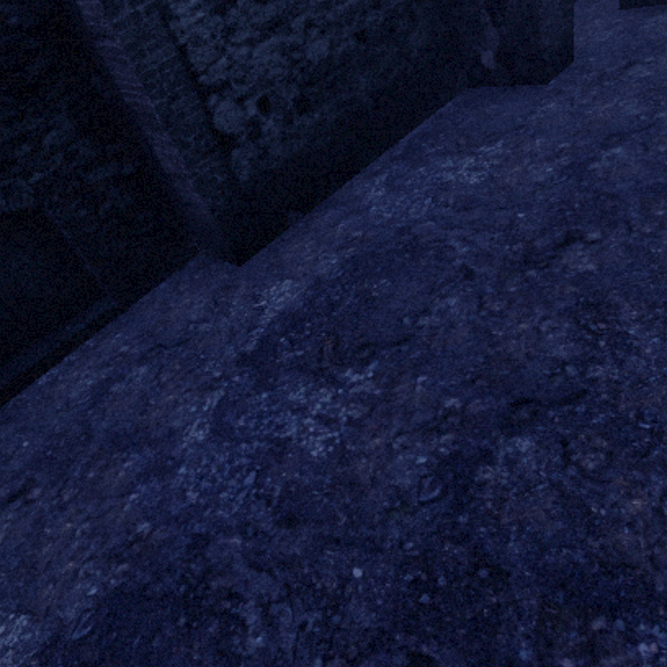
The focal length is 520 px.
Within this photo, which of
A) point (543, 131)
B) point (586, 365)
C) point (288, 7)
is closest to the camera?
point (586, 365)

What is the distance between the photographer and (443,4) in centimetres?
652

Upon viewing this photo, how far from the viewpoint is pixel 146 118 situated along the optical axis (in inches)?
190

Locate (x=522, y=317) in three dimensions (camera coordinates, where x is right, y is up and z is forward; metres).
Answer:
(1.30, 0.09, 3.67)

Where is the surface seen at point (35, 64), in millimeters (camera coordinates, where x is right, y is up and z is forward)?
(-2526, 2251, 4536)

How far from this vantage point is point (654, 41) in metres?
6.36

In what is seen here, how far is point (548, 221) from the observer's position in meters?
4.41

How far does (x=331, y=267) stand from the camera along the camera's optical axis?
16.3 ft

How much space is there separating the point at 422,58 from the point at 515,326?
433 centimetres

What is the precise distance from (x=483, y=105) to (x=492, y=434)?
196 inches

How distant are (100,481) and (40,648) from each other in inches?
45.4

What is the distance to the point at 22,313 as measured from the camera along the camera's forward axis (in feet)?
17.3

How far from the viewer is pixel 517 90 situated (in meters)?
6.61

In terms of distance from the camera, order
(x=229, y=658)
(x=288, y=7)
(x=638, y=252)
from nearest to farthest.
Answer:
(x=229, y=658), (x=638, y=252), (x=288, y=7)

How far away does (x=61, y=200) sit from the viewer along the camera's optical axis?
16.2ft

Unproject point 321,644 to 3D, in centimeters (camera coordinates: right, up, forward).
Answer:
(-6, -151, 243)

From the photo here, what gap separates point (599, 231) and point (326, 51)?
331 cm

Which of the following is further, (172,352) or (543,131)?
(543,131)

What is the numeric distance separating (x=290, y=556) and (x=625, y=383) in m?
2.14

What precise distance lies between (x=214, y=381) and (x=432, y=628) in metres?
2.56

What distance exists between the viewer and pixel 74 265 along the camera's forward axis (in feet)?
18.1

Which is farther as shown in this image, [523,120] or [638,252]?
[523,120]

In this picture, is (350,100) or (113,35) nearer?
(113,35)
